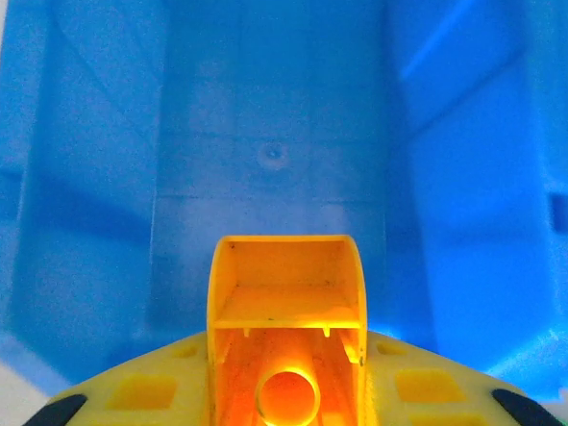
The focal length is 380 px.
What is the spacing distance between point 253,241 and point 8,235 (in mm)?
58

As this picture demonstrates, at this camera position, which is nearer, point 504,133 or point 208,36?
point 504,133

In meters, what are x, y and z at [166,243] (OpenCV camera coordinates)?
(-0.060, 0.016, 0.192)

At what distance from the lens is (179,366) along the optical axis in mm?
73

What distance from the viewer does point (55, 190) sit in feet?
0.342

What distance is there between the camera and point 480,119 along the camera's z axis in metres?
0.132

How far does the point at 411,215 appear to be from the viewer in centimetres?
17.9

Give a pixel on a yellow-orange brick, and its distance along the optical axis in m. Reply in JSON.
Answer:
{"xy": [286, 289], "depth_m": 0.096}

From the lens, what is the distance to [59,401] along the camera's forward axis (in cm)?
6.1

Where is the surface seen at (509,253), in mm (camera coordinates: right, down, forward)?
(68, 12, 113)

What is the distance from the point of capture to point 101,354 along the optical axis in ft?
0.441

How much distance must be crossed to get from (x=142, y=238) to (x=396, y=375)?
0.463ft

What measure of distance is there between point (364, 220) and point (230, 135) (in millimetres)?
86

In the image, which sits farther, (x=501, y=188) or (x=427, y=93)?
(x=427, y=93)

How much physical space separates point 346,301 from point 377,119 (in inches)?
5.98

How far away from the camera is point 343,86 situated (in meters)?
0.216

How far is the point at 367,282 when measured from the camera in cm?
20.1

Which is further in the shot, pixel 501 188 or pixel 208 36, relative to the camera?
pixel 208 36
